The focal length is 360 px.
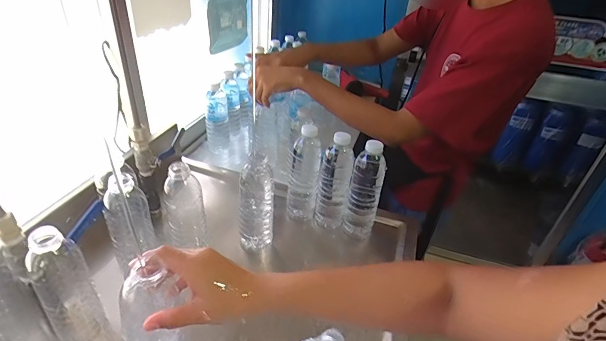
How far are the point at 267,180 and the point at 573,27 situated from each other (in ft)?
4.634

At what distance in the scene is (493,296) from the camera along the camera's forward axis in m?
0.319

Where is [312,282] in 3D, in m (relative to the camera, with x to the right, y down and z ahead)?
(0.010, 0.124, 0.391)

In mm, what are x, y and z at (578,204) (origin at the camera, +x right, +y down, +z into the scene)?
(1206, 149, 1555)

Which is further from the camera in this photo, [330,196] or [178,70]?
[178,70]

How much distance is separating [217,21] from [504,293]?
0.985 m

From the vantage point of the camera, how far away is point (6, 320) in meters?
0.484

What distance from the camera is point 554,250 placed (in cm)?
173.6

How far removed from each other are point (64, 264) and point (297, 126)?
552 mm

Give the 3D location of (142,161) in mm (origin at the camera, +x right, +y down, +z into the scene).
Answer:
(-299, -16, 663)

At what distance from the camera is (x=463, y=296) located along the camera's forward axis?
0.350 metres

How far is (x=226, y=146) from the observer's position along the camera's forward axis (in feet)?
3.409

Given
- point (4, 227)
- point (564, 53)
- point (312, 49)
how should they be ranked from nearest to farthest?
1. point (4, 227)
2. point (312, 49)
3. point (564, 53)

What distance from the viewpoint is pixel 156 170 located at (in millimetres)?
688

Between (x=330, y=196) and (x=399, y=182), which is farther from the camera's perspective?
(x=399, y=182)

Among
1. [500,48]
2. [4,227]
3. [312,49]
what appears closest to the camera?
[4,227]

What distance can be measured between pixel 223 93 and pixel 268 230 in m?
0.448

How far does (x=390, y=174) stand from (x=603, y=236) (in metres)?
1.116

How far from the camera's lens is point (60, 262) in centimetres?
42.8

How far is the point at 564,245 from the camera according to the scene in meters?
1.701

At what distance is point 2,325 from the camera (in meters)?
0.478

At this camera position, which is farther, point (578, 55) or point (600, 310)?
point (578, 55)

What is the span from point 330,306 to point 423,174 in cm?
64.6
